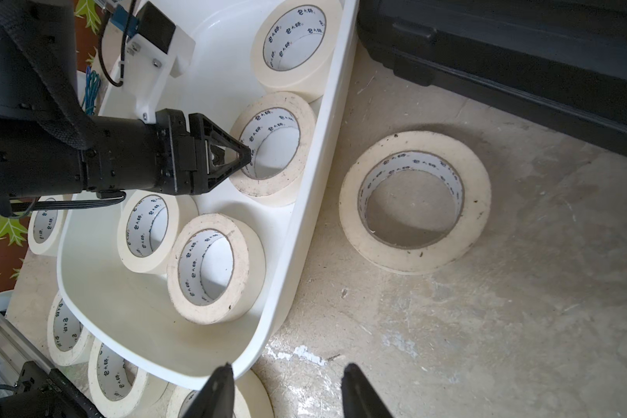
Operator: How far in front of the tool tip does the black case seen at (x=560, y=61) sit along the tool axis, ignoring sideways offset?
A. 132 mm
B. 67 mm
Robot: A
Operator: What forward distance along the approach axis separates the fingertips from the tape roll seen at (x=427, y=151)?
A. 84 mm
B. 22 mm
C. 165 mm
D. 43 mm
Robot: C
Operator: From the jaws, how far left or right is the black case seen at (x=560, y=61)?
A. 174 mm right
B. 174 mm left
Robot: A
Operator: On the wrist camera, does the arm need to shift up or down to be pointed dead at the tape roll seen at (x=427, y=151)?
A. down
B. up
Robot: B
Operator: Test item: indicate whether the tape roll seen at (x=427, y=151) is located left or right of the gripper.
A. left
B. right
Robot: B
Operator: In the gripper frame, how far must I translate up or down so I'm aligned with the black case seen at (x=560, y=61)?
A. 103 mm up
B. 103 mm down
Robot: A
